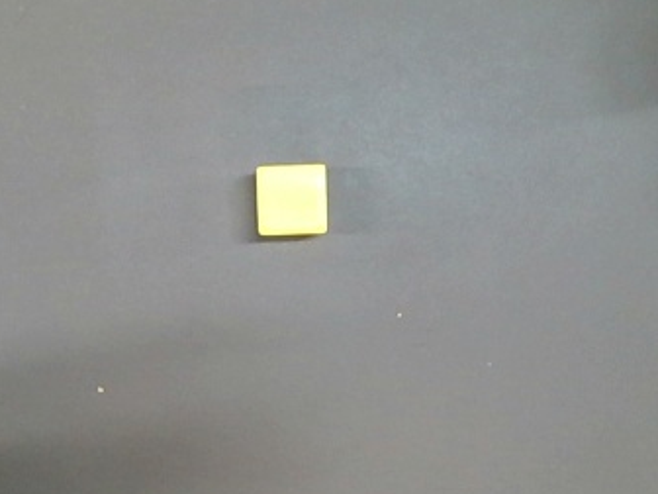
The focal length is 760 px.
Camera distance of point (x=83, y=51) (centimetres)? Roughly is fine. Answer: 58 centimetres
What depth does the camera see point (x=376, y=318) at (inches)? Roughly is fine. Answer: 24 inches
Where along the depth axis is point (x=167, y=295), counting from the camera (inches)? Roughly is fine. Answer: 23 inches
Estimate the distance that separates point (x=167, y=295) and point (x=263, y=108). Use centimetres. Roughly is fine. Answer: 16 centimetres
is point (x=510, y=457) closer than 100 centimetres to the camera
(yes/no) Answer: Yes
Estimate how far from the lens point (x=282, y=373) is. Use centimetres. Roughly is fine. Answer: 60 centimetres
